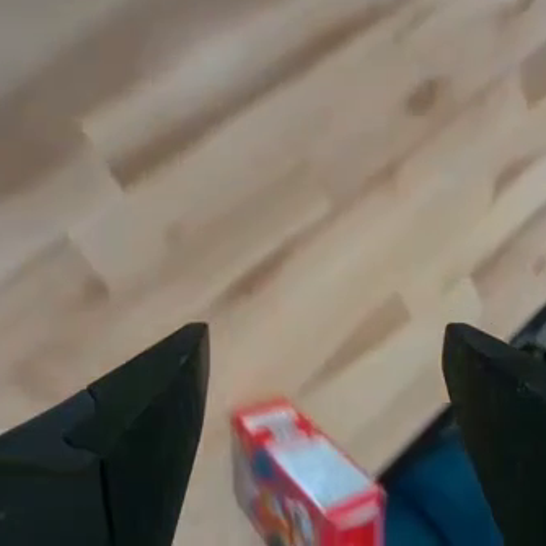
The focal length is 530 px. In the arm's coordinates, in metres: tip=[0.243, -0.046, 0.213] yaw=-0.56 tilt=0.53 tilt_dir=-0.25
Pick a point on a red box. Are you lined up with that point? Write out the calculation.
Red box: at (312, 499)
Spot straight below the gripper: (110, 225)
Offset right in the image ≈ 0.075 m
Offset up in the image ≈ -0.141 m
Image right, in the arm's axes = (cos(yaw), sin(yaw)) = (cos(-0.56), sin(-0.56)) = (0.847, -0.531)
Image up, in the arm's axes = (-sin(yaw), cos(yaw)) = (0.531, 0.847)
Move = offset right * image right + offset up * image up = 0.075 * (0.847, -0.531) + (-0.141) * (0.531, 0.847) = (-0.011, -0.159) m
New position = tip + move = (0.243, -0.046) + (-0.011, -0.159) = (0.232, -0.205) m
Distance to move = sqrt((-0.011)^2 + (-0.159)^2) = 0.159 m
Lined up (within 0.02 m)? 0.159 >= 0.02, so no
